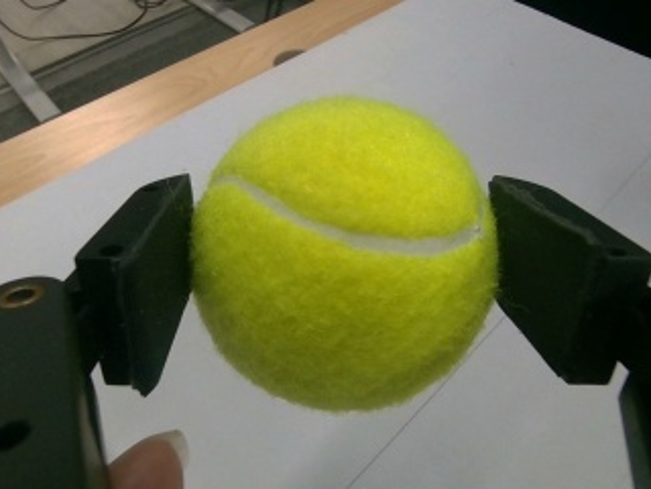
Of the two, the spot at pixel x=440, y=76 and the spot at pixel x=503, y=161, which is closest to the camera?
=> the spot at pixel x=503, y=161
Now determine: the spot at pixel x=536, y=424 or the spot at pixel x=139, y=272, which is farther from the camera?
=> the spot at pixel x=536, y=424
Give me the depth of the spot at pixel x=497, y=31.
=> ~19.2 inches
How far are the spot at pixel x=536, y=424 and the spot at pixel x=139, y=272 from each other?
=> ~9.4 inches
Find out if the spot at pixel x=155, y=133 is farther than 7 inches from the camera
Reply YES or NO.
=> YES
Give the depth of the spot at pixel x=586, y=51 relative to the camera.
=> ~18.5 inches
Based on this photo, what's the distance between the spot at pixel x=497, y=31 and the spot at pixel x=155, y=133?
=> ~14.9 inches
